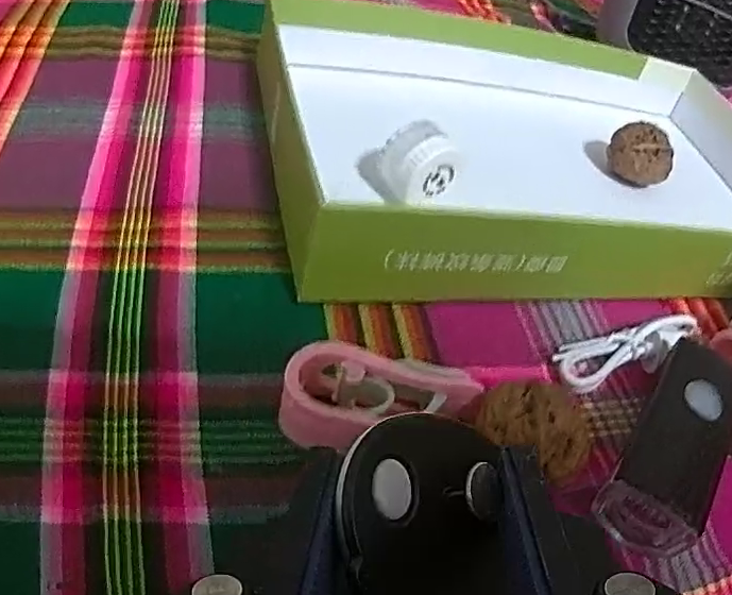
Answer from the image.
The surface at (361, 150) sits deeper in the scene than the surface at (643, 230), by 54 mm.
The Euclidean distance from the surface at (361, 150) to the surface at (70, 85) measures 125 mm.
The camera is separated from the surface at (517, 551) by 88 mm.
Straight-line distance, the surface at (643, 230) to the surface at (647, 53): 241 mm.
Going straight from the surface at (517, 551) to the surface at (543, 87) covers 276 mm.
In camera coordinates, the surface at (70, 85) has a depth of 240 mm.
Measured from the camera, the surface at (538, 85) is 312 mm away.
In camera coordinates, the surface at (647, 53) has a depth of 368 mm.
